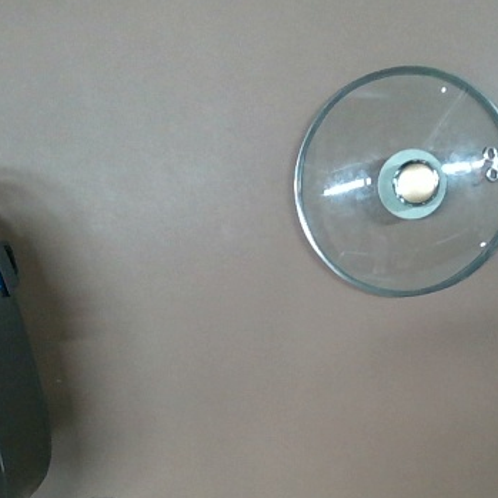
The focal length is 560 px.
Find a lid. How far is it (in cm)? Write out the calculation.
Location: (407, 170)
Endpoints: (407, 67), (407, 294)
Apparent size = 294 - 67 = 227 px
Physical size ≈ 23.8 cm
Distance = focal length * physical size / apparent size = 560 * 23.8 / 227 = 58.7 cm
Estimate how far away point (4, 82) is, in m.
0.575
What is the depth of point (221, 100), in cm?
57.9
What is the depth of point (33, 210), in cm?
60.3
